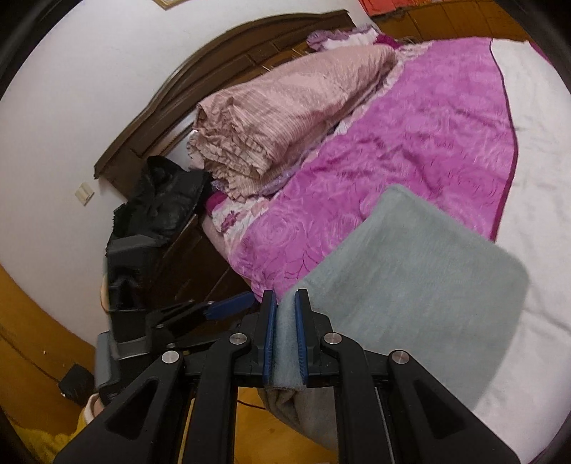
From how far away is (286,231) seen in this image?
1.115 ft

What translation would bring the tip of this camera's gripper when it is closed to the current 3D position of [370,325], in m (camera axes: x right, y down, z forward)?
(0.054, 0.020, -0.002)

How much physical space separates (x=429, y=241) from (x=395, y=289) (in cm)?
5.3

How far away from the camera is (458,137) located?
0.819 feet

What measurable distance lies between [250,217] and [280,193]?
0.277 ft

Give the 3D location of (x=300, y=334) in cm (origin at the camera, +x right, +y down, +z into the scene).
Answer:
(0.6, 3.9, 8.4)

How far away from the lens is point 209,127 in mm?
663

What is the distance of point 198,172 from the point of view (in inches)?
27.92

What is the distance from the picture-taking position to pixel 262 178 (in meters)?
0.527

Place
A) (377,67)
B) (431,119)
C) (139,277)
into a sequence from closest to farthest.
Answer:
(139,277) < (431,119) < (377,67)

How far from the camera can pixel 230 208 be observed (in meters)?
0.577

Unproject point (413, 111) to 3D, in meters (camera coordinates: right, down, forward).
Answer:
(0.284, -0.283, 0.367)

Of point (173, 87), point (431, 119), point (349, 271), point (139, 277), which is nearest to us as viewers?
point (139, 277)

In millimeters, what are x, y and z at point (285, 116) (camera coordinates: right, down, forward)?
(0, -279, 443)

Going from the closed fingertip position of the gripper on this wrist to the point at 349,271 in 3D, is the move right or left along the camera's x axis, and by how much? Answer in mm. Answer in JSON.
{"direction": "right", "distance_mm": 43}

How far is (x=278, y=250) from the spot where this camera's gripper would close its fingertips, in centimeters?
19.3

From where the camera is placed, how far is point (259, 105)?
47.6 centimetres

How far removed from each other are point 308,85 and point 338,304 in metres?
0.580

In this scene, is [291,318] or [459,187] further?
[459,187]

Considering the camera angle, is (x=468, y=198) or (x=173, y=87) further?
(x=173, y=87)

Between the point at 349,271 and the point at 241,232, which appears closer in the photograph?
the point at 349,271

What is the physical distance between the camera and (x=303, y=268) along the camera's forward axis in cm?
26.9

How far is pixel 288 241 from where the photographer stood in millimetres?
325

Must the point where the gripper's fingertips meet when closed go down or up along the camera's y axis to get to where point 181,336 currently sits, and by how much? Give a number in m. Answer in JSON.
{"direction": "down", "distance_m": 0.058}

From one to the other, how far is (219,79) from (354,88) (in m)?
0.743

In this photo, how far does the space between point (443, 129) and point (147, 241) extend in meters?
0.445

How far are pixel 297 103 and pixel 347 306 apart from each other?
19.17 inches
